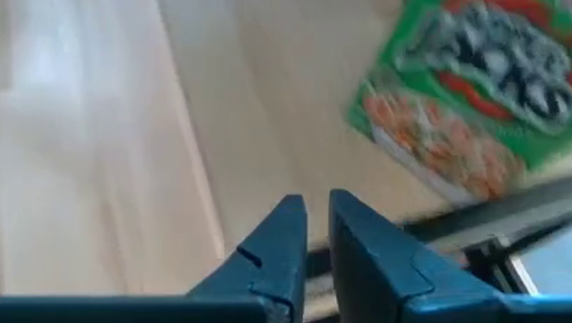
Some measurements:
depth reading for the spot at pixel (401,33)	17 centimetres
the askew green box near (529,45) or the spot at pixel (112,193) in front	the askew green box near (529,45)
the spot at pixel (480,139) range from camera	17 centimetres
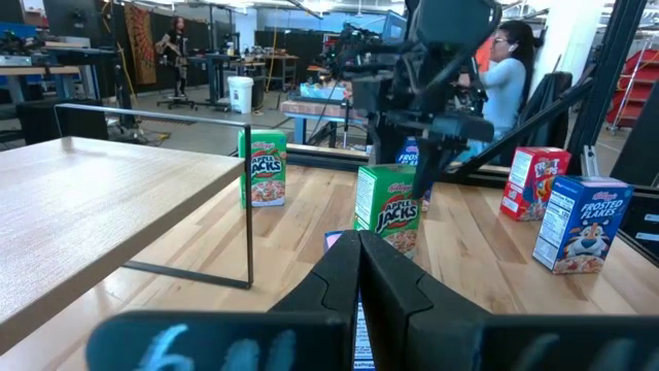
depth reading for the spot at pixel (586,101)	64 centimetres
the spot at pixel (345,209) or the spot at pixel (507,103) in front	the spot at pixel (345,209)
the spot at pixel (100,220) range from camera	19 centimetres
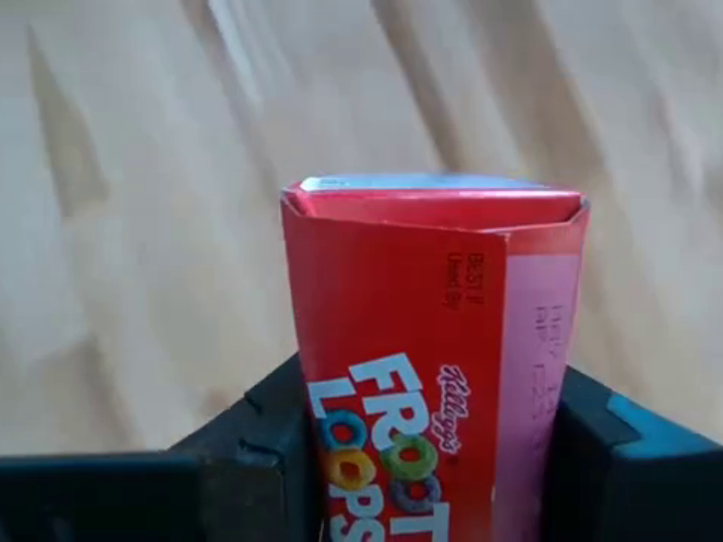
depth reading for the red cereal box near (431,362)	6 centimetres
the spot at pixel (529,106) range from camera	27 centimetres
